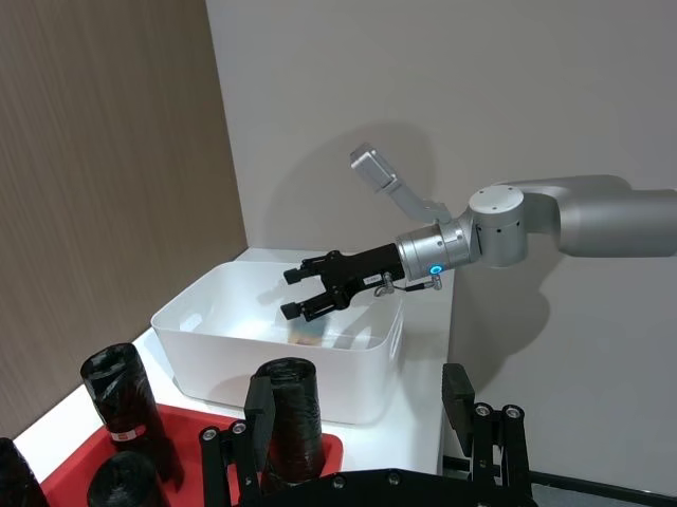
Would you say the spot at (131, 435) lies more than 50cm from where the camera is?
No.
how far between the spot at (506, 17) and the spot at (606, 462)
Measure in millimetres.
Around 1059mm, point to point.
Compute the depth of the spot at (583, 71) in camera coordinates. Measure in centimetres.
70.5cm.
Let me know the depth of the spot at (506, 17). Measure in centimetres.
Depth: 70.0cm.
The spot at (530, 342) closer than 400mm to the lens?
No.
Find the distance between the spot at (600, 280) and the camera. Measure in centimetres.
Its depth is about 86.2cm.
